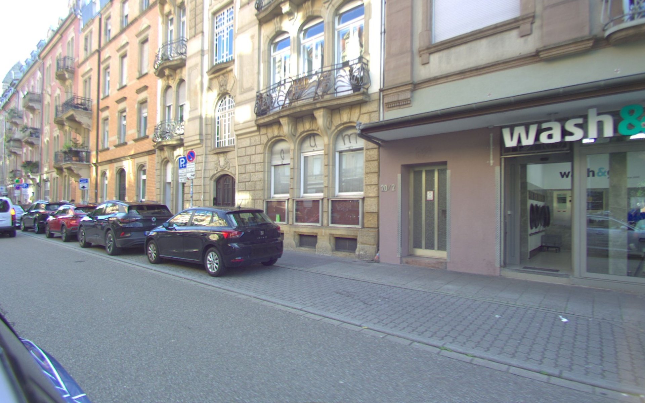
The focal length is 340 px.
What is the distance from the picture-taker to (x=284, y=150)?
11303 millimetres

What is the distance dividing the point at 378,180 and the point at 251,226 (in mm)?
3507

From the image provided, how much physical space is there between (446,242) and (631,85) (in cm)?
423

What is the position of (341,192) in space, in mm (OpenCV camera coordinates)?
(694, -218, 9801)

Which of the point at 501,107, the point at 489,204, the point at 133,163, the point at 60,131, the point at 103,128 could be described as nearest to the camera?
the point at 501,107

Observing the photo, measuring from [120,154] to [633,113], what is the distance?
2230 centimetres

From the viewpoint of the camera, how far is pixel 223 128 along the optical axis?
45.1ft

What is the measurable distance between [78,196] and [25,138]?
53.6 ft

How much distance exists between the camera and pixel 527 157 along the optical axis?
7.09 m

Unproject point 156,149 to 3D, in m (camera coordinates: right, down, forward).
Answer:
(-7.85, -2.41, 16.29)

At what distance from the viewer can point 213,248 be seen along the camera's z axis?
275 inches

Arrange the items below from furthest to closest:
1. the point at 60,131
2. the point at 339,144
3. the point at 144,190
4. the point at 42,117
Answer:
1. the point at 42,117
2. the point at 60,131
3. the point at 144,190
4. the point at 339,144

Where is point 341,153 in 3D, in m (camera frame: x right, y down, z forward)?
(0.71, -1.35, 9.89)

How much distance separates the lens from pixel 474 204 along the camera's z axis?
6.99m

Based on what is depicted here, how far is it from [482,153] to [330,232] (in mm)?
4386

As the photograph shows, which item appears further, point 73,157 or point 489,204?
point 73,157

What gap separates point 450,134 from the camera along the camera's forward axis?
7369mm

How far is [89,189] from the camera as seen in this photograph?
2263 centimetres

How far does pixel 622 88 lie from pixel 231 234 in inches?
268

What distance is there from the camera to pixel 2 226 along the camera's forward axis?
1508 cm

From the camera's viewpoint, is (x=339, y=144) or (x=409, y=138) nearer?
(x=409, y=138)

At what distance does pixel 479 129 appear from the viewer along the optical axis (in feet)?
22.9

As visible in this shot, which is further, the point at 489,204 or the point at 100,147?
the point at 100,147
